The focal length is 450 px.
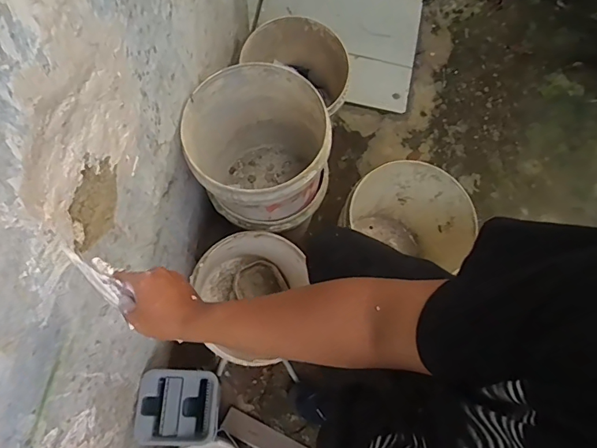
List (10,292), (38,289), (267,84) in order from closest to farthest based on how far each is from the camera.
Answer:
(10,292)
(38,289)
(267,84)

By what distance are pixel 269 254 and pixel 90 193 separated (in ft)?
2.511

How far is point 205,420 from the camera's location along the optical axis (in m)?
1.077

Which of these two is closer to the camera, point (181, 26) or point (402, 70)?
point (181, 26)

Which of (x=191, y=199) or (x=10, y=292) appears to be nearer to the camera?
(x=10, y=292)

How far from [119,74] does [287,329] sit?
457 millimetres

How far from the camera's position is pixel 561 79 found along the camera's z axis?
186.6 centimetres

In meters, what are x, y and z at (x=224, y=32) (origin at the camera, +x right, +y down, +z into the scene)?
(-0.197, -0.512, 1.209)

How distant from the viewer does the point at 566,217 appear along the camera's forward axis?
1686mm

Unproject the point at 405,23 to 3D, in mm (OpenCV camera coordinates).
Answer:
(428, -799, 1805)

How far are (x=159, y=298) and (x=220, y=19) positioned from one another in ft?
2.827

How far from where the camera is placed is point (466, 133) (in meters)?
1.738

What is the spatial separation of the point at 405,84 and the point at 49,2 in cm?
149.3

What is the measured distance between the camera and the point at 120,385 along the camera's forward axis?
93.7cm

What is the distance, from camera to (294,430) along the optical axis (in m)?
1.402

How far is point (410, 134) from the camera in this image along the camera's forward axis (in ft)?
5.597

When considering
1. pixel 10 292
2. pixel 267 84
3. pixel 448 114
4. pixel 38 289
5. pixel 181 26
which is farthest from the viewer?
pixel 448 114

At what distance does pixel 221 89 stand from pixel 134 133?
1.142 ft

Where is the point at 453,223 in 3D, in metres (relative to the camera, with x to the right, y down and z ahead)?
(0.411, -0.002, 1.197)

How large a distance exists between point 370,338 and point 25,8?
45.9 centimetres

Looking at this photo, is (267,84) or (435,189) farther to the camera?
(435,189)

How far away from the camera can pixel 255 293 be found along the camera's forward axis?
1.478 m

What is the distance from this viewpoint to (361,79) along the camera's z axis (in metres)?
1.727
